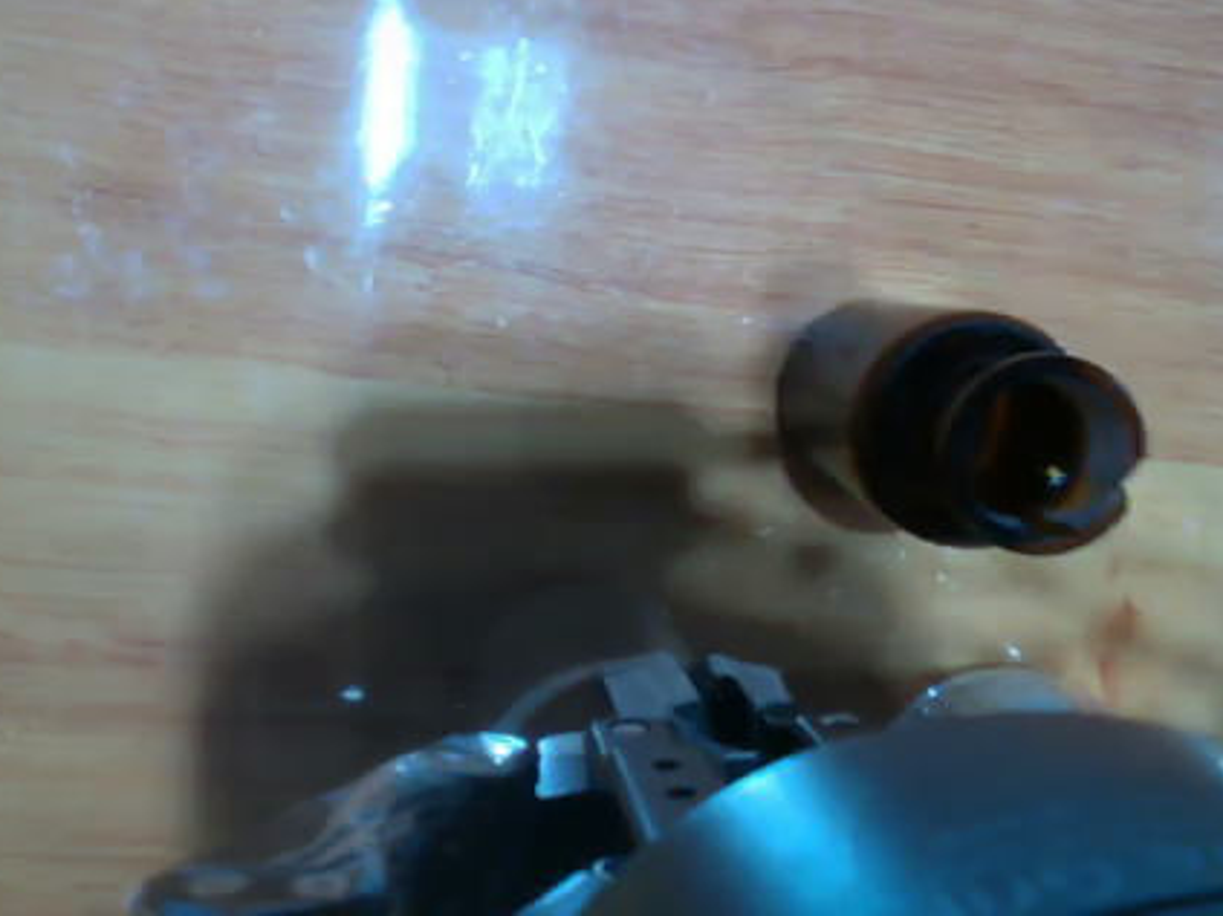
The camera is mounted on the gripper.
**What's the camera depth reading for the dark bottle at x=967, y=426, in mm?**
268 millimeters.

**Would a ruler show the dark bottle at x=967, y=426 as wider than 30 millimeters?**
Yes.

